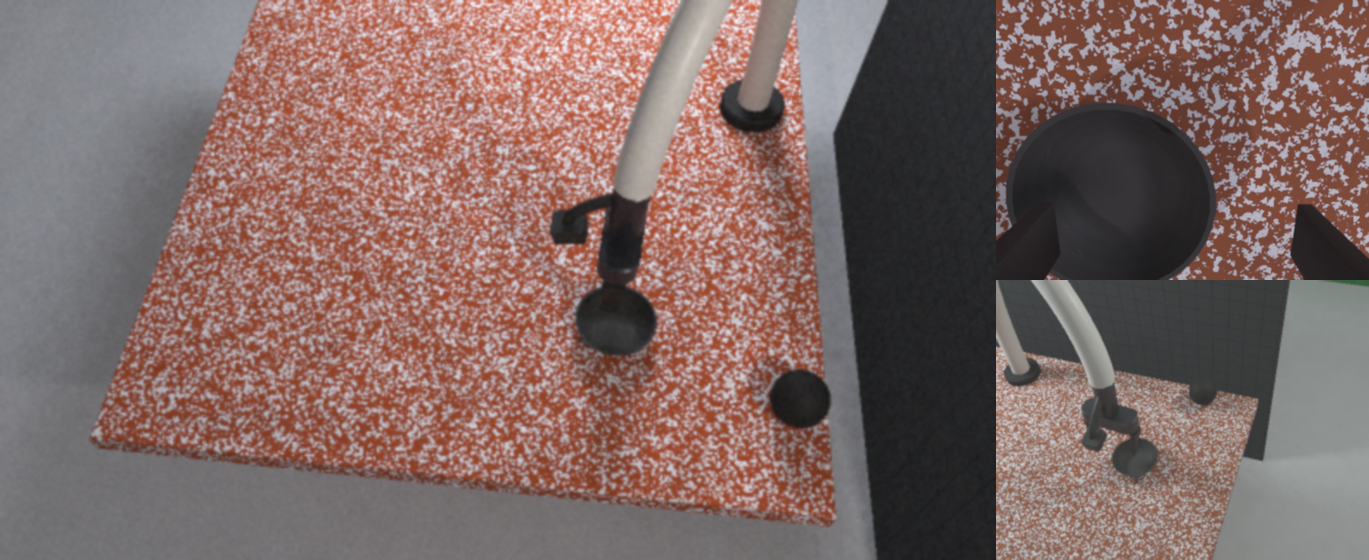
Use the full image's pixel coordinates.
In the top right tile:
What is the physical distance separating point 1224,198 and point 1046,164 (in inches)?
3.93

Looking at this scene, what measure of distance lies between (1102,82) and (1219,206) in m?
0.097

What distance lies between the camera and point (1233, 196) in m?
0.163

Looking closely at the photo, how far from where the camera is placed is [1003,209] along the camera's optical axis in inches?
6.26

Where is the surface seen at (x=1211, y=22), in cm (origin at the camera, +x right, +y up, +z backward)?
(1.5, 6.0, -13.9)

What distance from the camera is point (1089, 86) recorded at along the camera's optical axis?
14.4 centimetres

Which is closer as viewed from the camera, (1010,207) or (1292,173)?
(1010,207)

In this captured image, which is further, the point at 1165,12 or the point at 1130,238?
the point at 1130,238

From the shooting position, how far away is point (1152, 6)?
0.136 m

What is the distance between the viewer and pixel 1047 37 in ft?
0.451

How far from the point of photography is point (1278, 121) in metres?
0.152

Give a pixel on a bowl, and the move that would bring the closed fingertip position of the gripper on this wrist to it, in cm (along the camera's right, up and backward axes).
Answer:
(1115, 192), offset (-3.6, 0.1, -6.3)

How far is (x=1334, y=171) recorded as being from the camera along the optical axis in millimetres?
161

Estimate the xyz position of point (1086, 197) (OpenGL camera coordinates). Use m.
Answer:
(-0.055, -0.033, -0.155)

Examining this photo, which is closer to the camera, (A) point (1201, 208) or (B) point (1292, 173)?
(A) point (1201, 208)

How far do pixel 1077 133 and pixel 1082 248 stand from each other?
65mm

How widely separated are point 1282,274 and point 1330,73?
12.8 cm

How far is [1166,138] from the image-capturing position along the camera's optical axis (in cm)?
13.7
